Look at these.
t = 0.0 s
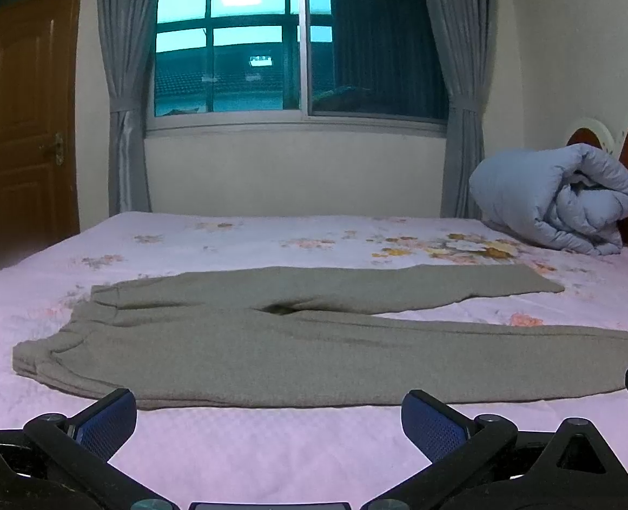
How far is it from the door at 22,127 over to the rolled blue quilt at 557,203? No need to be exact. approx 255 cm
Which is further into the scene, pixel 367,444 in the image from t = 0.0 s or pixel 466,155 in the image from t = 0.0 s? The more distant is pixel 466,155 in the image from t = 0.0 s.
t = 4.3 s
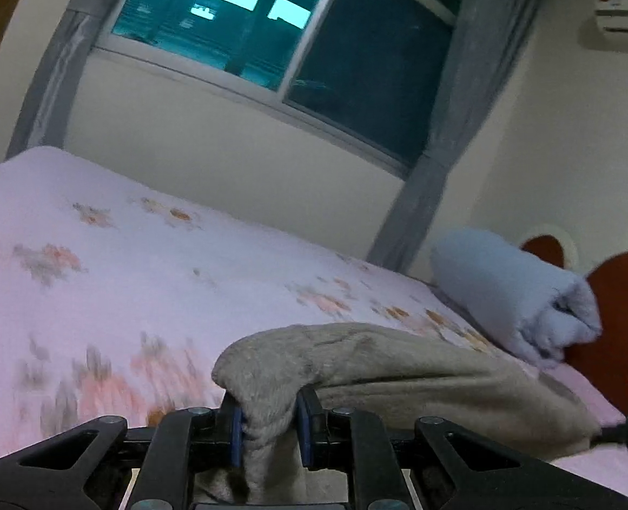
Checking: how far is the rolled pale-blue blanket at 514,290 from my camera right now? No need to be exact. The depth is 115 cm.
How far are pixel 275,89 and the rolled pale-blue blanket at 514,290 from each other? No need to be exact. They're about 128 cm apart.
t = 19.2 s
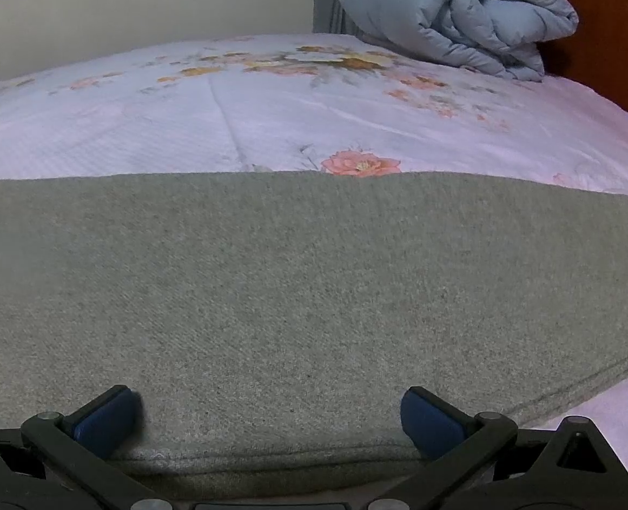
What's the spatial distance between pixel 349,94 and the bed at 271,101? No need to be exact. About 11 cm, straight-line.
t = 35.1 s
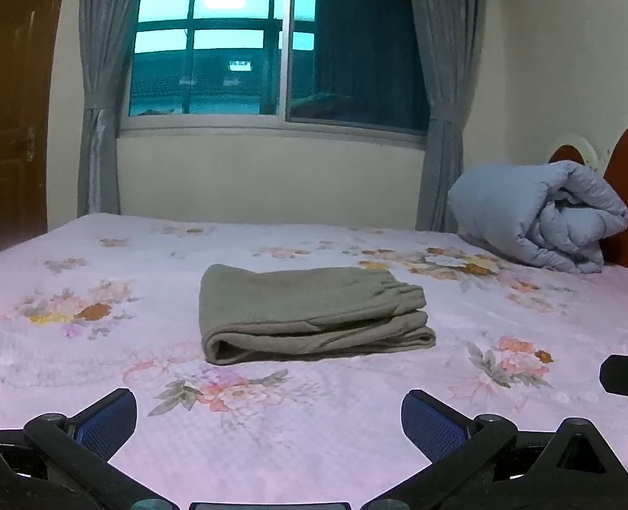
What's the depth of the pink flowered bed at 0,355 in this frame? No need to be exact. Looks like 36 cm.
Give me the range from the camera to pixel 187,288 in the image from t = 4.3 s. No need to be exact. 57 cm or so.
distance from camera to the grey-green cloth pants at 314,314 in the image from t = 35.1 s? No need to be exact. Around 45 cm.
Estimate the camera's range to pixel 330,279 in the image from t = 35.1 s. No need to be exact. 61 cm from the camera.
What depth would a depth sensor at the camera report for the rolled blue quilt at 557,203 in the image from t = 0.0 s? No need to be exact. I'd say 107 cm.
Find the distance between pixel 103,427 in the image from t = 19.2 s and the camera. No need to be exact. Close to 10 cm.
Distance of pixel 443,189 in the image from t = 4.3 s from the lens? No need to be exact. Roughly 202 cm.
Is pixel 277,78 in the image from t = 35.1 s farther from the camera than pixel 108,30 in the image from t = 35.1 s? Yes
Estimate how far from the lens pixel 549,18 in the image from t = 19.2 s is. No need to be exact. Its depth is about 75 cm.
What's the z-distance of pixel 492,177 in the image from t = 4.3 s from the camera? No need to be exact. Looks like 214 cm.
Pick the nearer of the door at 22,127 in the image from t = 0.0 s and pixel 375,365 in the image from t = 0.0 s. That would be pixel 375,365 in the image from t = 0.0 s.
